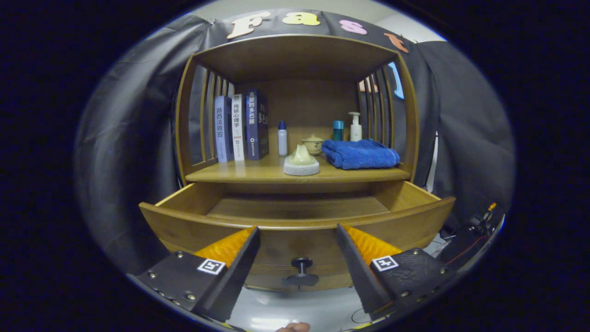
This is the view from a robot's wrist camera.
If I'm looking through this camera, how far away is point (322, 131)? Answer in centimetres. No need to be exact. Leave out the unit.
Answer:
59
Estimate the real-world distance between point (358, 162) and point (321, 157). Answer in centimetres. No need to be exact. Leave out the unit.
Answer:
18
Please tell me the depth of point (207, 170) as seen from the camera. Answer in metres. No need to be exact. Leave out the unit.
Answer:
0.34
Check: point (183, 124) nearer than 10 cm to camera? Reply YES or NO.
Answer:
NO
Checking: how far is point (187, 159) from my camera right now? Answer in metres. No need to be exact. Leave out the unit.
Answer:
0.29
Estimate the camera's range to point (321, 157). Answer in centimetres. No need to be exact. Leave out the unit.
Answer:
48
